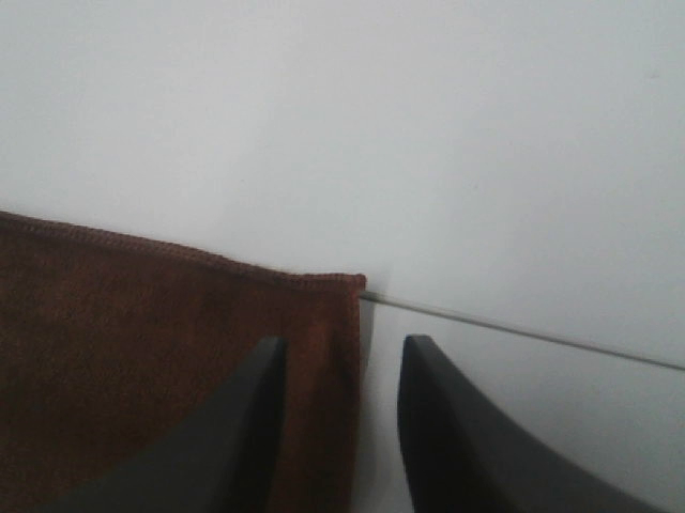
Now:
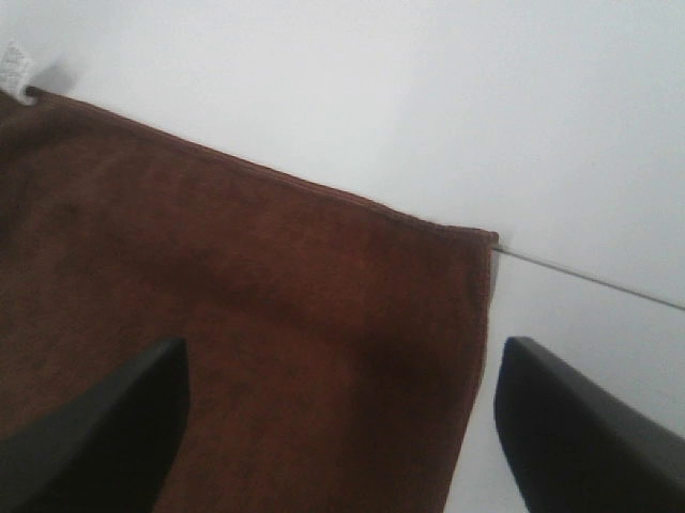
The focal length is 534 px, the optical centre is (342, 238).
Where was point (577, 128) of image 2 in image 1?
[452, 146]
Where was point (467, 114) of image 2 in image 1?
[322, 139]
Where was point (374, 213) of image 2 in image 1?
[210, 268]
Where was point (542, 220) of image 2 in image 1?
[421, 256]
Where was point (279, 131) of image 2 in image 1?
[81, 174]
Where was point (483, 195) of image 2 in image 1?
[345, 230]
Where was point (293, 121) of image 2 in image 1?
[101, 160]
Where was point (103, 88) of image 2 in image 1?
out of view
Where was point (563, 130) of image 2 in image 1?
[436, 150]
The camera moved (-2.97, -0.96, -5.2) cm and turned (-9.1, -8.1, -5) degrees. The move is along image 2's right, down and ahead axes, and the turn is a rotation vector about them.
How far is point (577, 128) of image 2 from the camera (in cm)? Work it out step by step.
In image 1: (452, 146)
Lens distortion: small
Corrected for the turn = (452, 146) rotated by (9.1, 8.1, 5) degrees = (552, 64)
Parallax in y = 64 − 128 = -64 px
Pixels from centre = 64 − 238 = -174 px
Depth = (focal length × move down − pixels from centre × move ahead) / parallax = (534 × (-0.96) − (-174) × (-5.2)) / (-64) = (-512.64 − 904.8) / (-64) = -1417.44 / (-64) = 22.1 cm
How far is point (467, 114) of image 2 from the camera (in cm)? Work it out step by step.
In image 1: (322, 139)
Lens distortion: small
Corrected for the turn = (322, 139) rotated by (9.1, 8.1, 5) degrees = (412, 49)
Parallax in y = 49 − 114 = -65 px
Pixels from centre = 49 − 238 = -189 px
Depth = (focal length × move down − pixels from centre × move ahead) / parallax = (534 × (-0.96) − (-189) × (-5.2)) / (-65) = (-512.64 − 982.8) / (-65) = -1495.44 / (-65) = 23.0 cm
